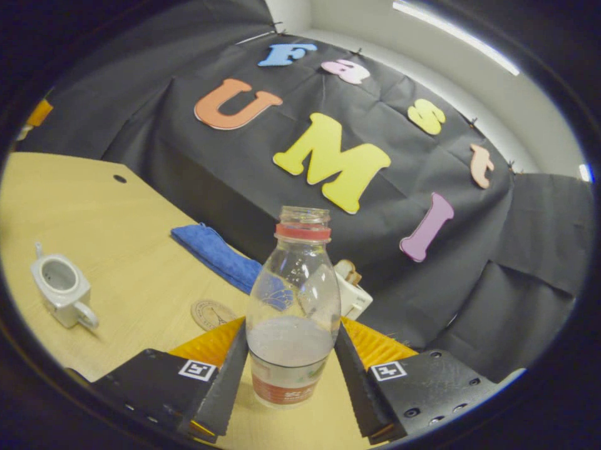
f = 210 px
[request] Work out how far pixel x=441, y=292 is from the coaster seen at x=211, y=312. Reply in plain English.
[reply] The coaster seen at x=211, y=312 lies at a distance from pixel x=441, y=292 of about 87.0 cm.
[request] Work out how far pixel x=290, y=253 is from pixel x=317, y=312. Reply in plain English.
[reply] Pixel x=317, y=312 lies at a distance from pixel x=290, y=253 of about 4.0 cm.
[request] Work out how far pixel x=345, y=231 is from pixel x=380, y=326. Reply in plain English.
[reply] Pixel x=380, y=326 lies at a distance from pixel x=345, y=231 of about 48.5 cm.
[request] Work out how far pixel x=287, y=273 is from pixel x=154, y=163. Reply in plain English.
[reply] Pixel x=154, y=163 lies at a distance from pixel x=287, y=273 of about 89.6 cm.
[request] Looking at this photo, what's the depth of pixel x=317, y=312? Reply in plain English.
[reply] The image puts pixel x=317, y=312 at a depth of 9.9 cm.
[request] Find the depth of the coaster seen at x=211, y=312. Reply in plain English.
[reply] In camera coordinates, the coaster seen at x=211, y=312 has a depth of 29.9 cm.
